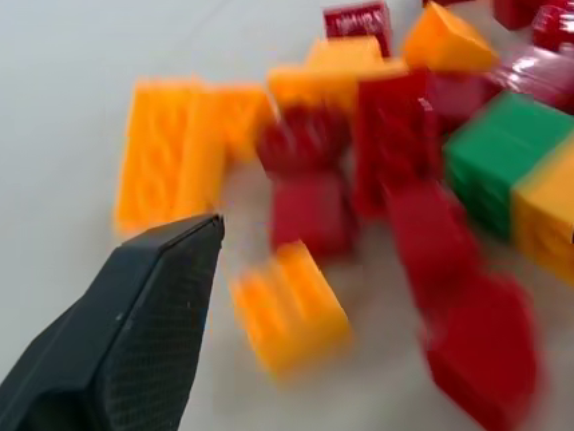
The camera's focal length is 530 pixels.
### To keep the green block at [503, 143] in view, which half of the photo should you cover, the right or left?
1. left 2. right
1

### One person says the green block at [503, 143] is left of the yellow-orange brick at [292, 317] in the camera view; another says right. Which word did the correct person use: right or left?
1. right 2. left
1

